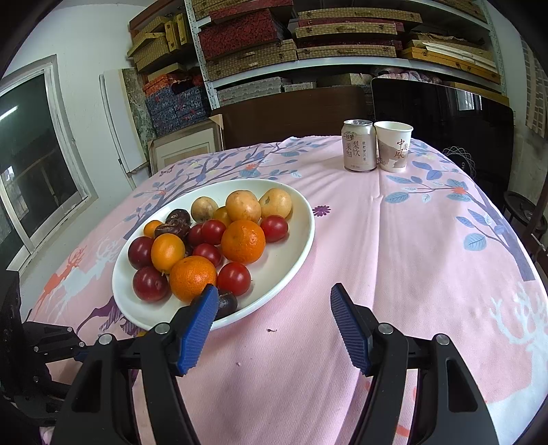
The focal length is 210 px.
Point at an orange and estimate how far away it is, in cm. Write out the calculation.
Position in the image: (242, 241)
Edges: (222, 236), (265, 247)
Size in the image = √((265 − 222)² + (247 − 236)²) = 44 px
True size ≈ 4.4 cm
Depth = focal length × true size / size in the image = 210 × 4.4 / 44 = 21.0 cm
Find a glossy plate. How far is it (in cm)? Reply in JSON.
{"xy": [284, 257], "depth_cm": 21.0}
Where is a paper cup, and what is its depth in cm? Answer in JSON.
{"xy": [393, 135], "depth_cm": 28.2}
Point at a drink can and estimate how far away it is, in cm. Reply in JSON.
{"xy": [358, 133], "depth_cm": 31.0}
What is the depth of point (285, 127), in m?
1.064
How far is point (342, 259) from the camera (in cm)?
20.4
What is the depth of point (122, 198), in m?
1.189
